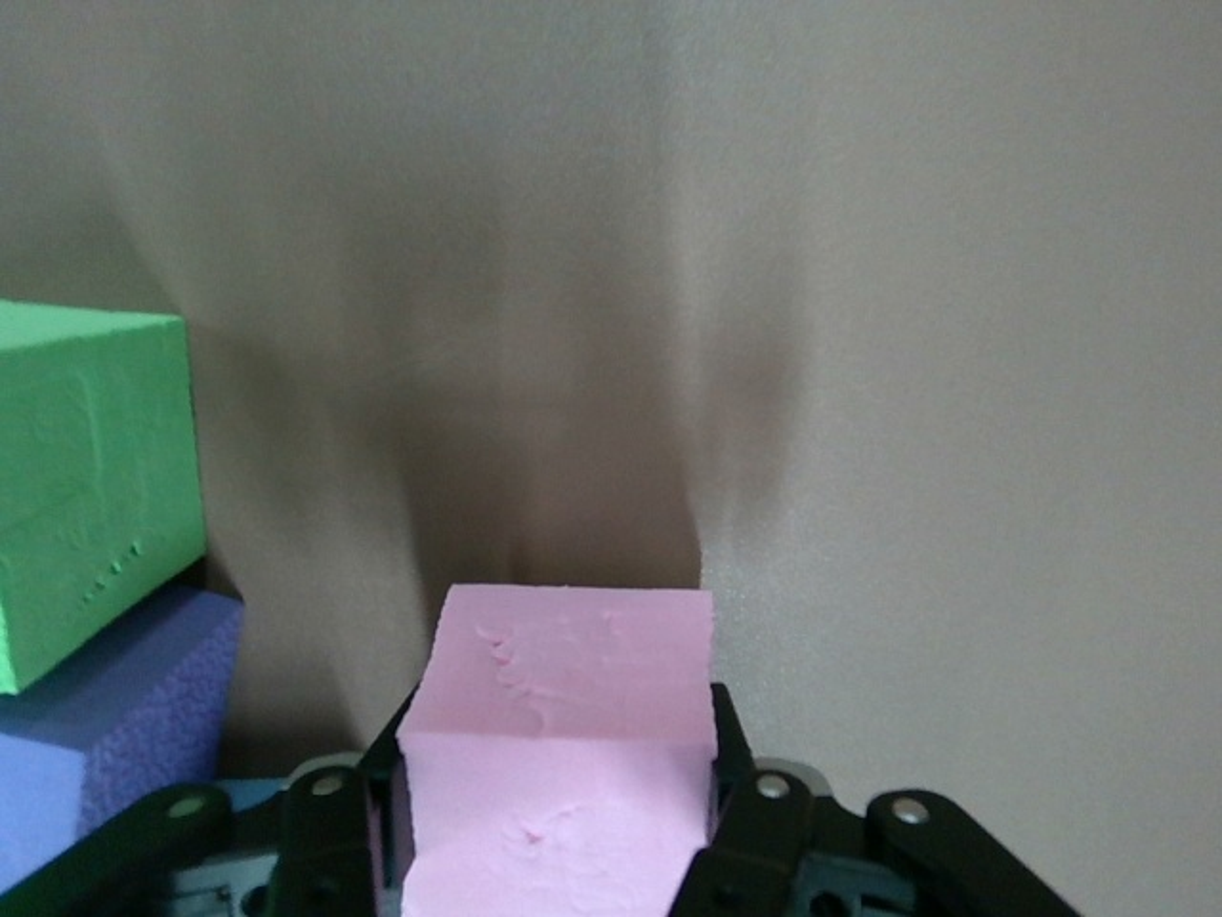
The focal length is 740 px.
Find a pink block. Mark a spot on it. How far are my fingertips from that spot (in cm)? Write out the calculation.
Where the fingertips would meet: pixel (570, 746), depth ≈ 16.4 cm
Pink block: pixel (558, 736), depth ≈ 12.6 cm
Ahead = object depth − fingertip depth = 12.6 − 16.4 = -3.8 cm
Right of the fingertips ≈ 0.0 cm
Down from the fingertips ≈ -1.6 cm
Distance = √(ahead² + right² + down²) = √((-3.8)² + 0.0² + (-1.6)²) = 4.1 cm
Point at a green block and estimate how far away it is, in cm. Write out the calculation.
Position in the image: (100, 467)
Edges: (102, 312), (102, 627)
Size in pixels = 627 − 312 = 315 px
True size ≈ 6.7 cm
Distance = focal length × true size / size in pixels = 740 × 6.7 / 315 = 15.7 cm
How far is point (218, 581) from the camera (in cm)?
18.8
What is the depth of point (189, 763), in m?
0.184
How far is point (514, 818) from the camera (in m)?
0.130
